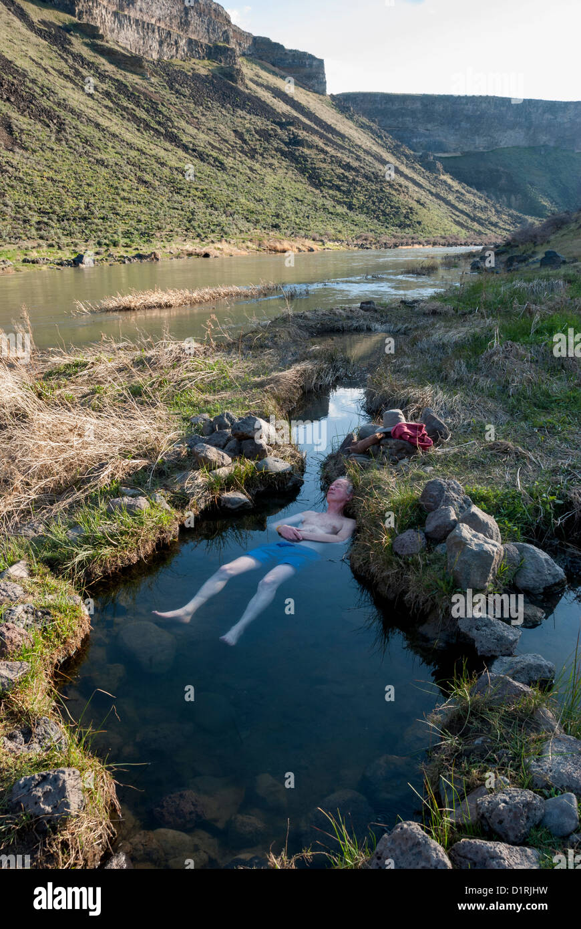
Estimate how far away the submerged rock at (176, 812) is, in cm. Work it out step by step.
Edge pixels: (153, 810), (205, 810)
Real size ≈ 31.0 cm
Size in the image = 205 - 153 = 52 px
Focal length ≈ 520 px
Distance from the camera = focal length * real size / size in the image = 520 * 31.0 / 52 = 310.0 cm
